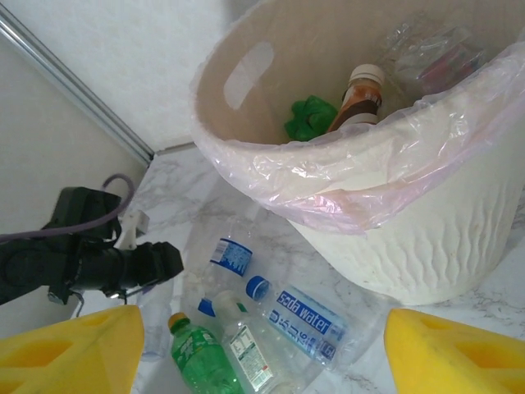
[INFO] wrist-cam TCP alignment to the green bottle at (199,356): 0.082 metres left, 0.277 metres down
[INFO] fingertips to the orange-brown labelled bottle at (362,102): 0.087 metres right, 0.030 metres up, 0.234 metres forward
[INFO] lateral move to align with the yellow cap at (177,316): 0.131 metres left
[INFO] remaining stroke from fingertips to the yellow cap at (177,316): 0.294 metres
[INFO] forward gap from fingertips along the tool axis to the green bottle at (199,356): 0.216 metres
